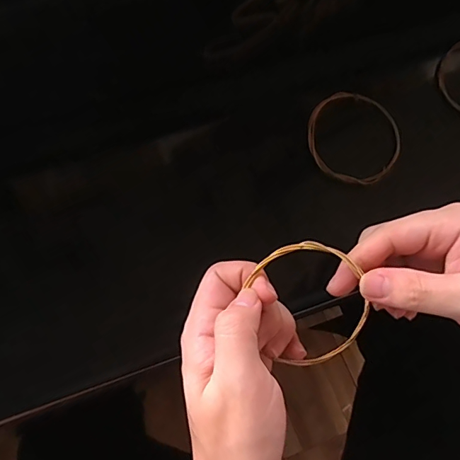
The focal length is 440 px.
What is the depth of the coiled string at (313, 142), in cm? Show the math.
Opposite edges: (354, 93), (354, 184)
Actual span ~ 7.1 cm
Apparent span = 184 - 93 = 91 px
Depth = focal length * actual span / apparent span = 440 * 7.1 / 91 = 34.3 cm
